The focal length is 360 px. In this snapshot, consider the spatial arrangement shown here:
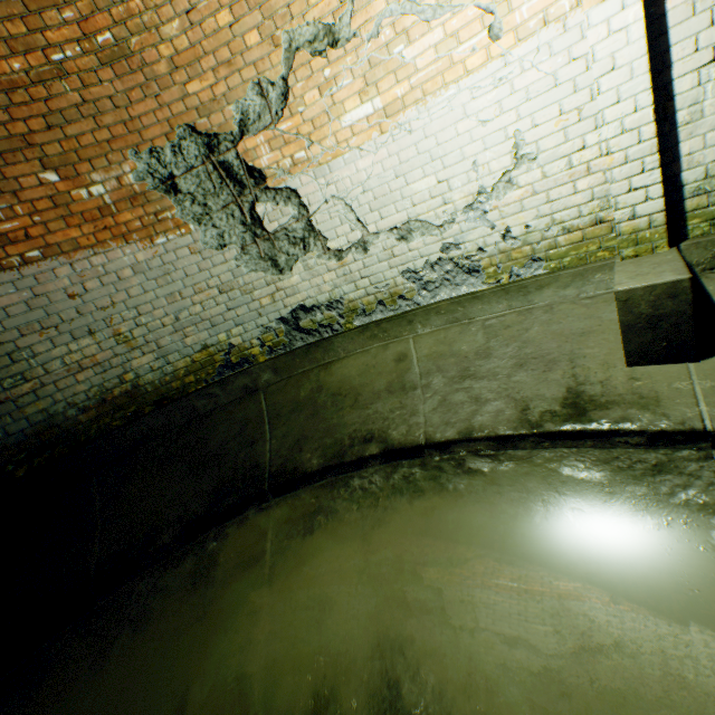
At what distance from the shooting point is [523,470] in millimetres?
2066

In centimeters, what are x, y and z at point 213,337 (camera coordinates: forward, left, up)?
(383, 154, 21)

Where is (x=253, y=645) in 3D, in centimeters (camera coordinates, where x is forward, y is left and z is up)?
(167, 49, -135)

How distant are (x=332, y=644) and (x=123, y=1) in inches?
176

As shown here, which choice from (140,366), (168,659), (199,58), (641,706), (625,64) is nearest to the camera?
(641,706)

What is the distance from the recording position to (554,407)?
2.28 meters

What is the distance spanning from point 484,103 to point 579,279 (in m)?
1.57

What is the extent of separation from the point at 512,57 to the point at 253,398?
3617mm

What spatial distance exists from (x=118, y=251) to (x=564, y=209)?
3974 millimetres

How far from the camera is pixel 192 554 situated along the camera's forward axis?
8.06 feet

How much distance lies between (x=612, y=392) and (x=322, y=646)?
2.10m

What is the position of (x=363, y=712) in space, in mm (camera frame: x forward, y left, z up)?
(1281, -22, -1271)

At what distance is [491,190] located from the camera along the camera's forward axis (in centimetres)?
299

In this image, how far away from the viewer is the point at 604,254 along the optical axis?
282 centimetres

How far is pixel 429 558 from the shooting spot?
1.76 m

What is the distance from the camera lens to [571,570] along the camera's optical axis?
4.82 feet

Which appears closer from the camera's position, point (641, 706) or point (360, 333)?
point (641, 706)

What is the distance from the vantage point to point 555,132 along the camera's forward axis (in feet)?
8.67

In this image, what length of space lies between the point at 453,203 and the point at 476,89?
2.67 feet

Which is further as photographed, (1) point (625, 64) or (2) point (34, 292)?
(2) point (34, 292)

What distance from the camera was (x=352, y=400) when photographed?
3.34 meters

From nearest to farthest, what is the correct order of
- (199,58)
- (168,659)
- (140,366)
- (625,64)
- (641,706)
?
(641,706) → (168,659) → (625,64) → (199,58) → (140,366)

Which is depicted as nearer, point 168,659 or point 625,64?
point 168,659
